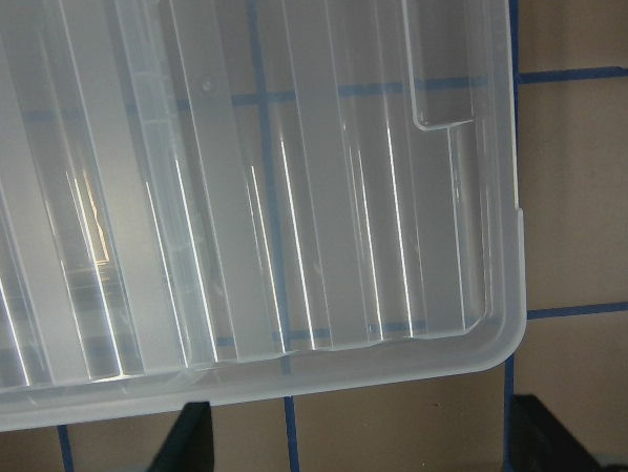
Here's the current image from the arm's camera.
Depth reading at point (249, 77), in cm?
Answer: Estimated at 41.7 centimeters.
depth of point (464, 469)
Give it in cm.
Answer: Approximately 55.2 centimeters.
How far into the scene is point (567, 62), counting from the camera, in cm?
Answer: The depth is 45.6 centimeters.
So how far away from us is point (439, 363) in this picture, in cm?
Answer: Estimated at 32.3 centimeters.
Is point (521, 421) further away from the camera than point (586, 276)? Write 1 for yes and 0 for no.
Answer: 0
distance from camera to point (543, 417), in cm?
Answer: Approximately 12.8 centimeters.
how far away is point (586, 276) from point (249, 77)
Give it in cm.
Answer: The distance is about 39.3 centimeters.
